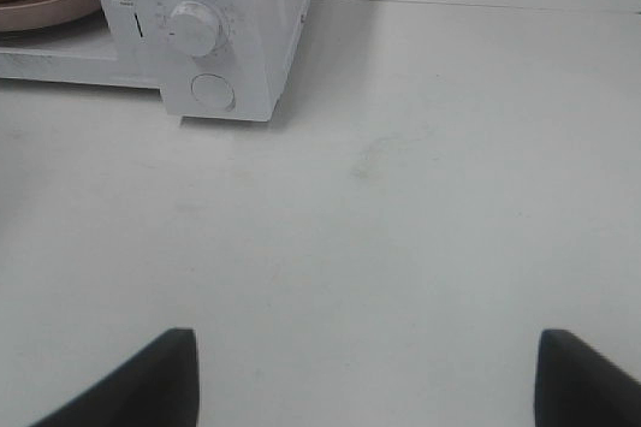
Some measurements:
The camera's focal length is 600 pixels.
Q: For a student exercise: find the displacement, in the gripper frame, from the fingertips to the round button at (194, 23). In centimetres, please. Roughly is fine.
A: 12 to the left, 5 up and 36 forward
